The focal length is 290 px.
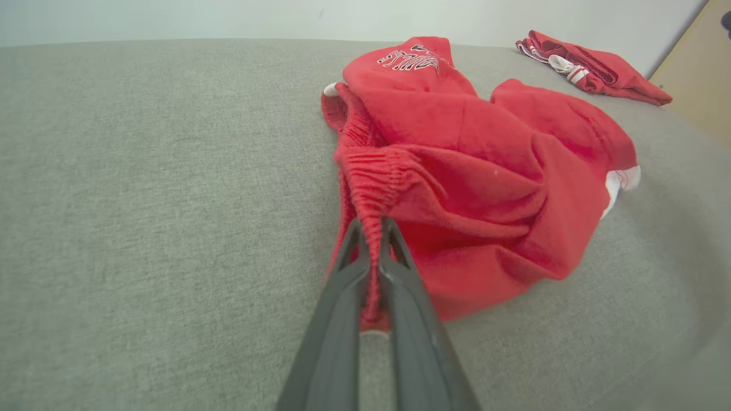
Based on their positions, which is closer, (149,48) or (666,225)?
(666,225)

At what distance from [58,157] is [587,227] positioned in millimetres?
317

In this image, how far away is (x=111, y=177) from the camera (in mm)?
165

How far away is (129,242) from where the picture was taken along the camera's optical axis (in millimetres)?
142

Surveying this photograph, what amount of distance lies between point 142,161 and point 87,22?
0.467 meters

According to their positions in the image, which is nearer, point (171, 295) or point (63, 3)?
point (171, 295)

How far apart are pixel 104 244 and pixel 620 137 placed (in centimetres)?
35.0

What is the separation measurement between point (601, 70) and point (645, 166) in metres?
0.193

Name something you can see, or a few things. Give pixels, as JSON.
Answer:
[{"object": "ribbed waistband", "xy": [370, 180]}]

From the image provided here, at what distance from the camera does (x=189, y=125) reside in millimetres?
204

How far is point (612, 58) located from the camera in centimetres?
42.7

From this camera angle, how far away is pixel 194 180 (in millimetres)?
173

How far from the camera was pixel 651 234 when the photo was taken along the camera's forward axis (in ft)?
0.739

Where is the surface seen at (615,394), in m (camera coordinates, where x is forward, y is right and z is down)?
(0.140, 0.129, 0.097)

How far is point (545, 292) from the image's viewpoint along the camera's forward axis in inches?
6.77

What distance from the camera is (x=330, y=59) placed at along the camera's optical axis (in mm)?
324

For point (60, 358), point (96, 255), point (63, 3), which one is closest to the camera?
point (60, 358)

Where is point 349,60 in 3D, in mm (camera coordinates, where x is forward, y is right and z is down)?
(332, -19, -164)
